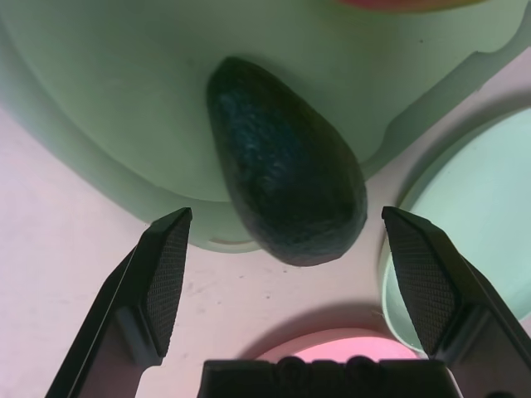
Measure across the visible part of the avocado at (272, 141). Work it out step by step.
Real span ≈ 9.9 cm
Edges: (227, 57), (335, 258)
Span in the image = √((335 - 227)² + (258 - 57)²) = 228 px
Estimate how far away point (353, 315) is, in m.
0.233
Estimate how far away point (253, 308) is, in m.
0.207
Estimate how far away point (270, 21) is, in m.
0.143
